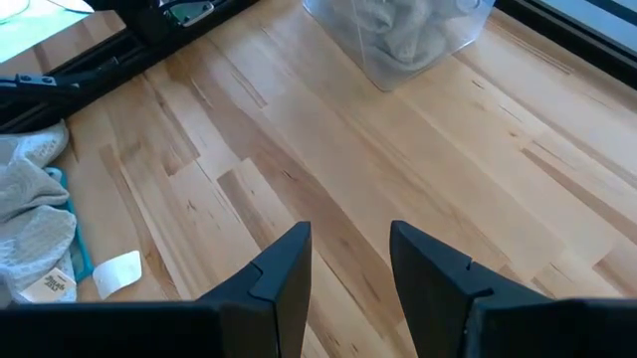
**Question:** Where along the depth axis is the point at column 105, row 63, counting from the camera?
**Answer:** 43.4 centimetres, roughly.

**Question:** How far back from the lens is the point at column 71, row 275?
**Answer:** About 31.7 centimetres.

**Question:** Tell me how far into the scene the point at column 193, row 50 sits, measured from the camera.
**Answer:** I'd estimate 45.3 centimetres.

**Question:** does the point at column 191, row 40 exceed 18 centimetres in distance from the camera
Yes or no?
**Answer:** Yes.

